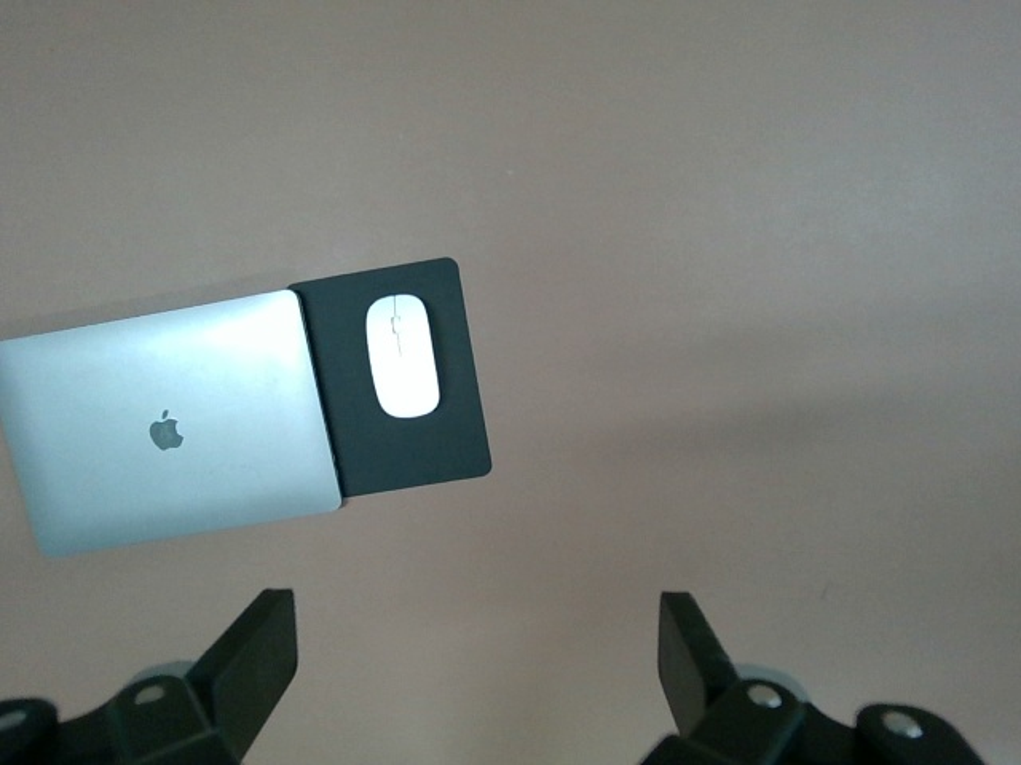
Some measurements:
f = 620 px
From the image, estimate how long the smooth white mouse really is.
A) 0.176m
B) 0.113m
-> B
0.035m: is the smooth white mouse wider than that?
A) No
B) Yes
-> B
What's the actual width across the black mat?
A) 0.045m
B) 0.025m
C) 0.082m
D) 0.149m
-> D
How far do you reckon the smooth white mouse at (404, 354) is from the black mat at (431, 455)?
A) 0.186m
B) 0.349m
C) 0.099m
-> C
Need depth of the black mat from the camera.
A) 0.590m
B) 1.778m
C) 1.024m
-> A
